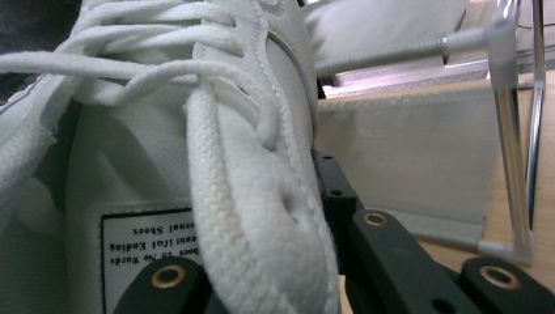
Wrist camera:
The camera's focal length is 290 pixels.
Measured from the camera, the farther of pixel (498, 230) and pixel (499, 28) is pixel (498, 230).
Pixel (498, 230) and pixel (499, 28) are 19.8 cm apart.
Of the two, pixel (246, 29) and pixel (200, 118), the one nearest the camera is pixel (200, 118).
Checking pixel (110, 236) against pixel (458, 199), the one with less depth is pixel (110, 236).
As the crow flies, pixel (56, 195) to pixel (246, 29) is 8.0 cm.
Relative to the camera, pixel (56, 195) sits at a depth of 8.8 cm.
